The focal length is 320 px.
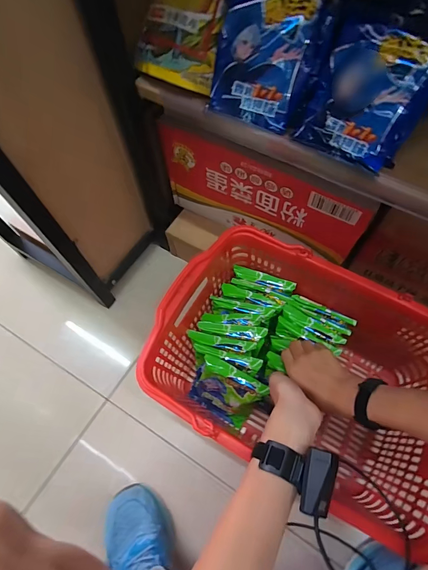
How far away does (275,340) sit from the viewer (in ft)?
2.035

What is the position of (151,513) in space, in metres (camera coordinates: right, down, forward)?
(-0.108, 0.398, 0.554)

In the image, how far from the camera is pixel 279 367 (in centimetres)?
58.0

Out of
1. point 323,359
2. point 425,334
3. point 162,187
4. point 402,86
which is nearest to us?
point 402,86

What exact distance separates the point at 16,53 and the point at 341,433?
801mm

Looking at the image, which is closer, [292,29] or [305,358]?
[292,29]

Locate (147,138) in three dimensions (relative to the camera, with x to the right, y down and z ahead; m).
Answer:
(-0.123, -0.275, 0.612)

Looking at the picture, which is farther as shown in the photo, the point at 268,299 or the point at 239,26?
the point at 268,299

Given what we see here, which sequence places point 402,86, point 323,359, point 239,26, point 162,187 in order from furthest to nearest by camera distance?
point 162,187, point 323,359, point 239,26, point 402,86

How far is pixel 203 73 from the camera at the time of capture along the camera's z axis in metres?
0.449

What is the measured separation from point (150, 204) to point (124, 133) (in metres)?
0.196

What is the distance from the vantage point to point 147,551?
510mm

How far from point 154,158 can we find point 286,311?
411mm

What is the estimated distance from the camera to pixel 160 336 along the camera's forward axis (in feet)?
1.700

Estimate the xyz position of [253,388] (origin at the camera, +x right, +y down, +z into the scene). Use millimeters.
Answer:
(70, 181, 551)

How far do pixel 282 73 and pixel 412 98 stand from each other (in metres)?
0.156

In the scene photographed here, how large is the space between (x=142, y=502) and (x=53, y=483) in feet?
0.634

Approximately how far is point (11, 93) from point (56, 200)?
0.527ft

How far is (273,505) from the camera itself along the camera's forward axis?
0.366 metres

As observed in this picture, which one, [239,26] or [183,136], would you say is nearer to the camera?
[239,26]

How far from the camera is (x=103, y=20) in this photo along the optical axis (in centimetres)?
40.2

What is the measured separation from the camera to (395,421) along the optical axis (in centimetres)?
38.0

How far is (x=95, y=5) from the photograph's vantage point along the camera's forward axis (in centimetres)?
38.4
